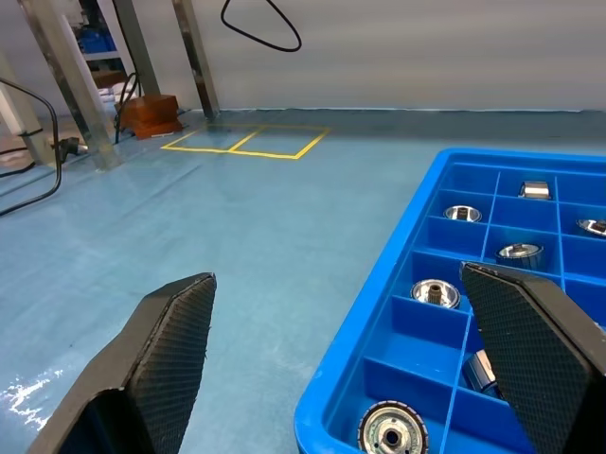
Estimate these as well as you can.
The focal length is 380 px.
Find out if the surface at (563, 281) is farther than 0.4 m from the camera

No

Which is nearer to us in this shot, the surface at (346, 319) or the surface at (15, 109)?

The surface at (346, 319)

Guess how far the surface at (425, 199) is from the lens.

0.35 m

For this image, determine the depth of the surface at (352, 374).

0.21 m

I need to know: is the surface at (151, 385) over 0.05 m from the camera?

Yes

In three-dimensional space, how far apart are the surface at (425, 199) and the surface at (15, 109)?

0.78 m

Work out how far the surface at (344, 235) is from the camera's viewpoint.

0.42 m

